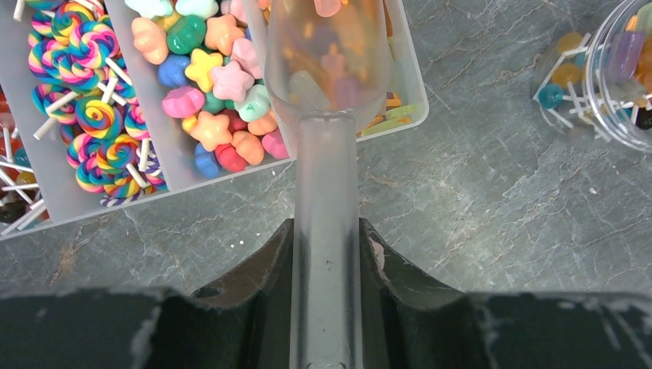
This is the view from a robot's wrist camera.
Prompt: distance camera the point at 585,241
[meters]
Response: 0.227 m.

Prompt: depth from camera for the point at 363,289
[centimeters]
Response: 10.1 cm.

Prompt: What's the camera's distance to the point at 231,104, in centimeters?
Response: 19.5 cm.

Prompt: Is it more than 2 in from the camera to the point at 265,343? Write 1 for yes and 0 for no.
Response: 1

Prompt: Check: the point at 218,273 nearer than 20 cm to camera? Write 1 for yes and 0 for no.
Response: 0

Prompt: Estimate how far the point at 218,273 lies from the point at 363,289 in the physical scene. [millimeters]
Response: 171 mm.

